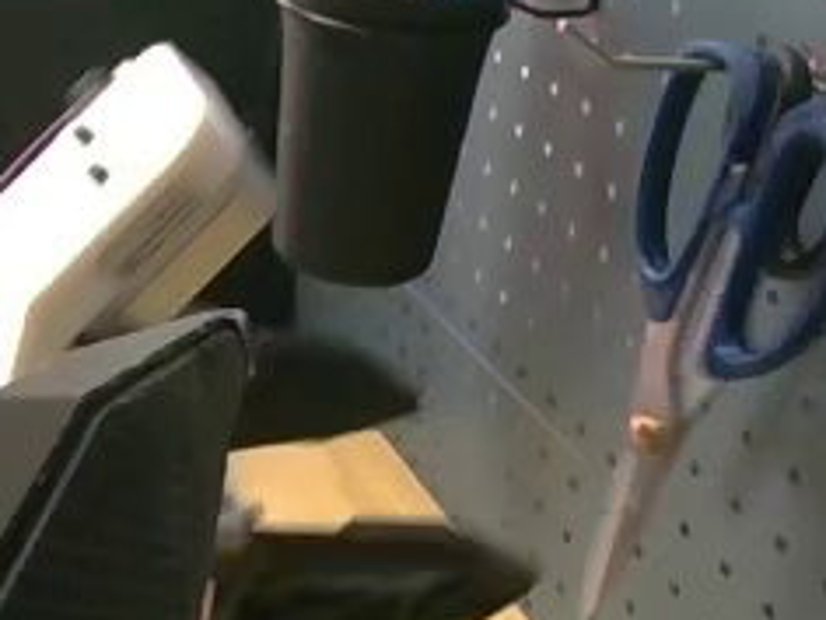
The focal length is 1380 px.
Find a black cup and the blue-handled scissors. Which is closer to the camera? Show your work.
Black cup: at (383, 61), depth ≈ 44.3 cm
Blue-handled scissors: at (778, 145), depth ≈ 37.3 cm
Comparison: 37.3 < 44.3
Closer: blue-handled scissors
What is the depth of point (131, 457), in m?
0.08
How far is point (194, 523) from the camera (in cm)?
9.4
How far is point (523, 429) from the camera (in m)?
0.58
